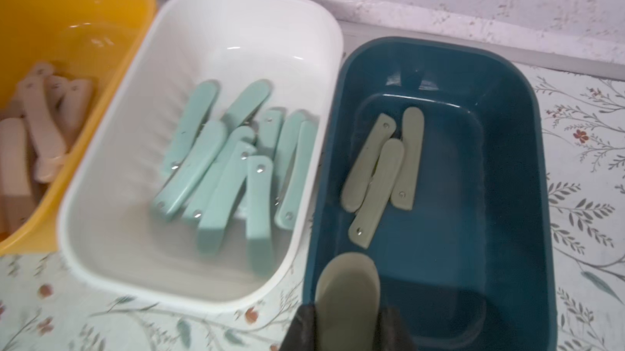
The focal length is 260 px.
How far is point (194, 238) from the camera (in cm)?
23.3
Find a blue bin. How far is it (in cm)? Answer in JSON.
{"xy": [460, 253], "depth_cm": 23.8}
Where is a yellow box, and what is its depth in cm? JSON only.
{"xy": [66, 11], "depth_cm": 27.9}
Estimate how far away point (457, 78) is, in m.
0.253
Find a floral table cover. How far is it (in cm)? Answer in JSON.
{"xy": [79, 346], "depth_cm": 21.1}
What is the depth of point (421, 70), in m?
0.254
